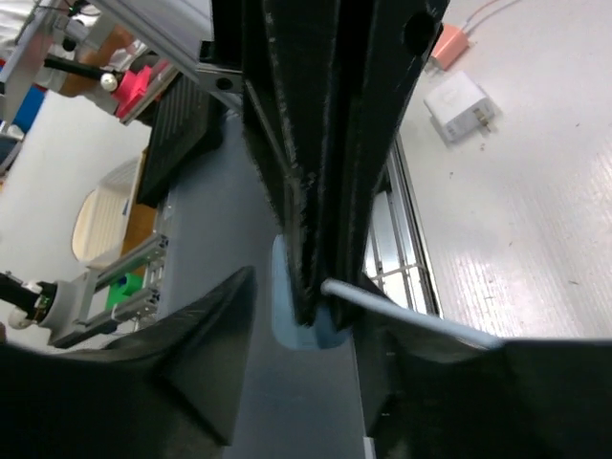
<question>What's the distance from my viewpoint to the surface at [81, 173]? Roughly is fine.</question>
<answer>157cm.</answer>
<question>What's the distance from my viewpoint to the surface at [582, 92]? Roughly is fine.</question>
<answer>35cm.</answer>
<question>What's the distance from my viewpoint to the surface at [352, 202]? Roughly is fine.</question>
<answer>10cm.</answer>
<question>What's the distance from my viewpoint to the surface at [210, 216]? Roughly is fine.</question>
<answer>70cm.</answer>
